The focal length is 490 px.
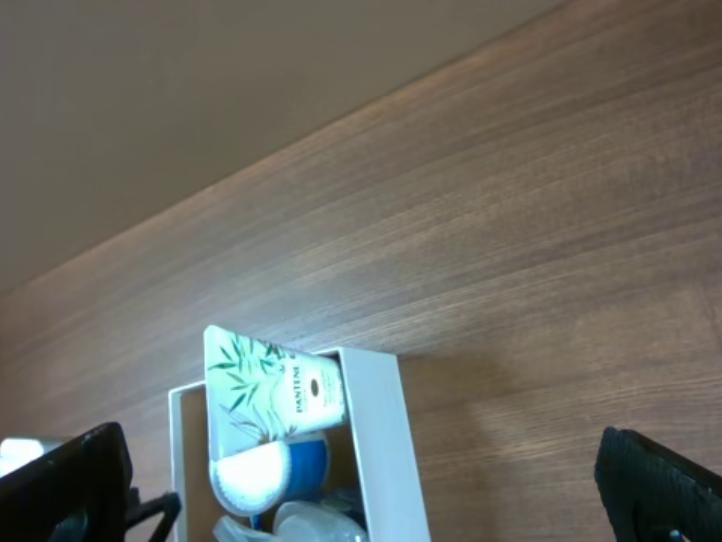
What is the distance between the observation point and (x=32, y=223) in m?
0.640

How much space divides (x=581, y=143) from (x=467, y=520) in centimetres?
33.4

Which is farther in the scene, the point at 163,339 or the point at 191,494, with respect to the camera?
the point at 163,339

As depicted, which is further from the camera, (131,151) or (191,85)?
(131,151)

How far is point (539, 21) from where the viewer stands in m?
0.461

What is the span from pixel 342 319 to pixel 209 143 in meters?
0.252

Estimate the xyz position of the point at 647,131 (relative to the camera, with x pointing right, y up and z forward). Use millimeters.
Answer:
(238, 116, 395)

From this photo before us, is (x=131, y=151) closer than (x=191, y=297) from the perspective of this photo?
Yes

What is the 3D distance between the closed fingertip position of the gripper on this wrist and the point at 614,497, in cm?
4.5

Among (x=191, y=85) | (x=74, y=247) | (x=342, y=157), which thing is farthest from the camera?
(x=74, y=247)

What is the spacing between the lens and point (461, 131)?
47.7cm

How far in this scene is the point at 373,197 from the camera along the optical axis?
50.9cm

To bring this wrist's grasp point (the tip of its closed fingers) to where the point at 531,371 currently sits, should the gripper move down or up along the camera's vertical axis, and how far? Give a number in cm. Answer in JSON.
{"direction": "down", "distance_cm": 4.8}

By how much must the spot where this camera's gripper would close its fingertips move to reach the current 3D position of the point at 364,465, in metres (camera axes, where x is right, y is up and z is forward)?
(0.000, -0.103, 0.251)

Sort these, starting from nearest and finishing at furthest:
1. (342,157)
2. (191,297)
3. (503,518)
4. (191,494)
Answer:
(503,518) < (191,494) < (342,157) < (191,297)

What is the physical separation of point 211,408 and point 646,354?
31.3 cm

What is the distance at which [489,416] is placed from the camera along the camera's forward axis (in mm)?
407

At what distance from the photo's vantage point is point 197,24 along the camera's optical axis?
0.414m

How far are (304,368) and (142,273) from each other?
0.409 meters

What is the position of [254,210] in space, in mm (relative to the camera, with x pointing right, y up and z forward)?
(-125, 72, 585)

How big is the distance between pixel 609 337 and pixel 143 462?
1.727ft

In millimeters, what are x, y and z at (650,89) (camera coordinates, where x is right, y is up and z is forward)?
(245, 153, 401)

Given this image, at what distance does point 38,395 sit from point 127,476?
75.2cm

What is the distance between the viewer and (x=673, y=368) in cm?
35.2

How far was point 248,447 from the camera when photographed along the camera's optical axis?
286 millimetres

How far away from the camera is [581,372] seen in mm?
381

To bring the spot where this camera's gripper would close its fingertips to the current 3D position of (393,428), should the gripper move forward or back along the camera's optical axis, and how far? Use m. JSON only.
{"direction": "forward", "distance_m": 0.310}
